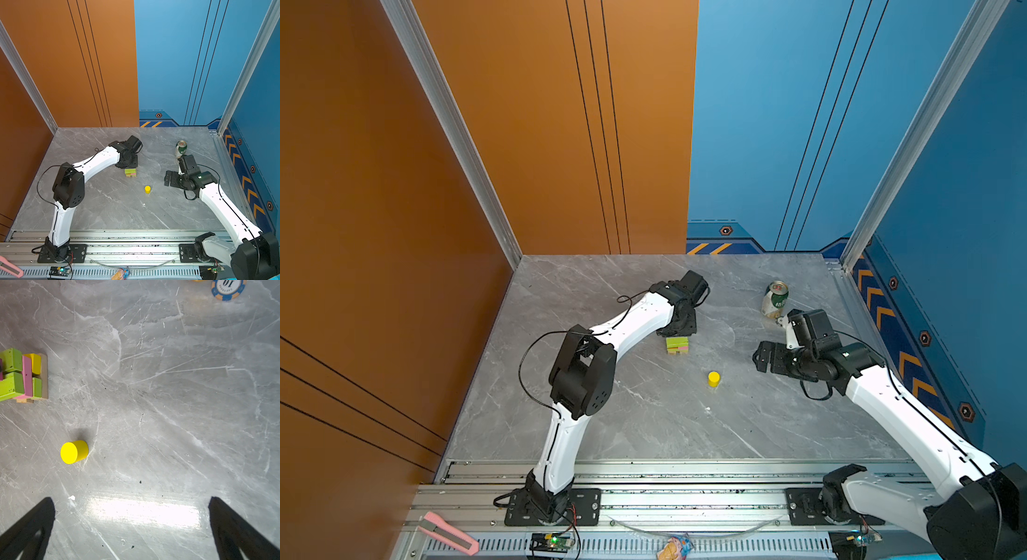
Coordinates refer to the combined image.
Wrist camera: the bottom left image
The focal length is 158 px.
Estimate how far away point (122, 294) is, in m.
0.251
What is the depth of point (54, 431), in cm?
27.8
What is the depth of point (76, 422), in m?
0.266
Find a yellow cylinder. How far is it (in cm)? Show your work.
Pixel: (73, 451)
Endpoints: (70, 442), (78, 461)
Size in the image = sqrt((78 - 70)**2 + (461 - 442)**2) = 21 px
Real size ~ 2.9 cm
Distance from the camera = focal length * real size / size in the image = 158 * 2.9 / 21 = 21.8 cm
